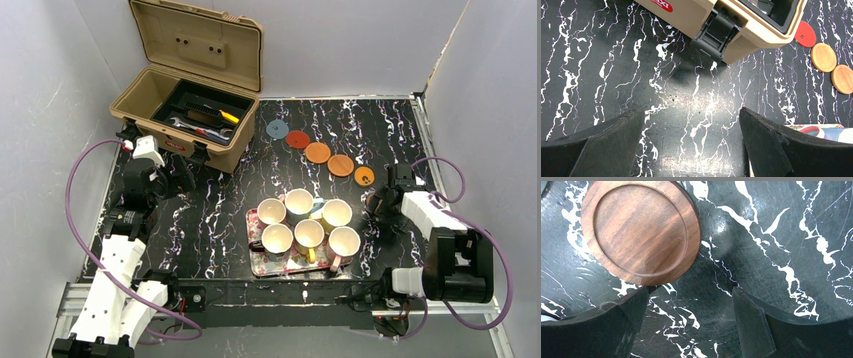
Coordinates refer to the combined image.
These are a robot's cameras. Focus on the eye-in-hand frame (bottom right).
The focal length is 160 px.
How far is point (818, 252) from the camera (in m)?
0.134
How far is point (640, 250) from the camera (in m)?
0.128
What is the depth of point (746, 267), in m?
0.140
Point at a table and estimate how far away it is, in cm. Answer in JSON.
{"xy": [780, 236], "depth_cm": 12.7}
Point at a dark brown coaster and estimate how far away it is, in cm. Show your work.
Pixel: (640, 230)
Opposite edges: (583, 233), (700, 233)
Span in pixels = 700 - 583 = 117 px
Actual span ≈ 9.0 cm
Distance from the camera = focal length * actual span / span in pixels = 160 * 9.0 / 117 = 12.3 cm
